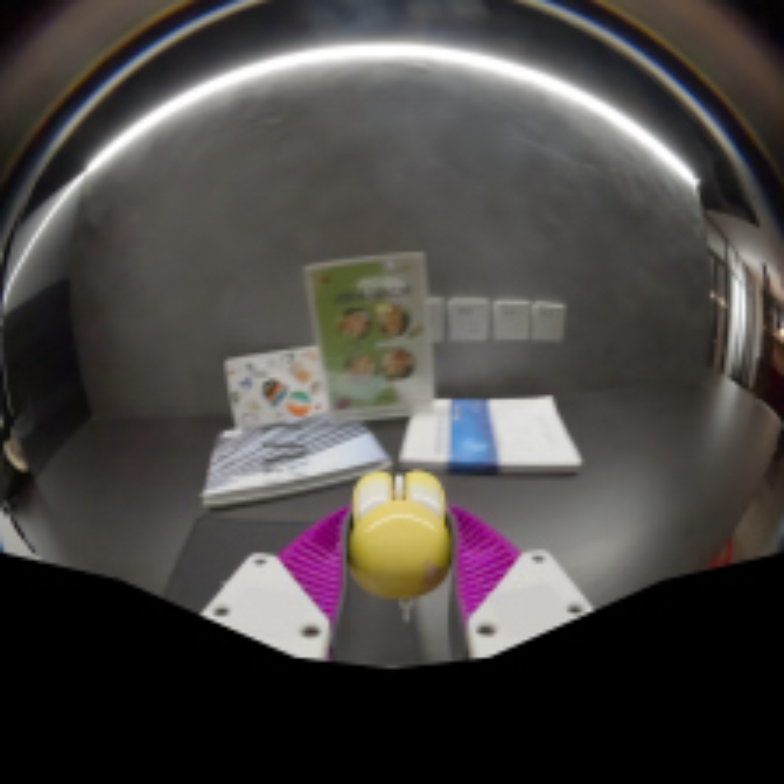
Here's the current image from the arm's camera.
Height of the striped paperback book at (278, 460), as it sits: 1 inch
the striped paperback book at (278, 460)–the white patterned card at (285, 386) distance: 7 inches
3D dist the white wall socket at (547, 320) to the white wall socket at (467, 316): 8 inches
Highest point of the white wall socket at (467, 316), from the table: 9 inches
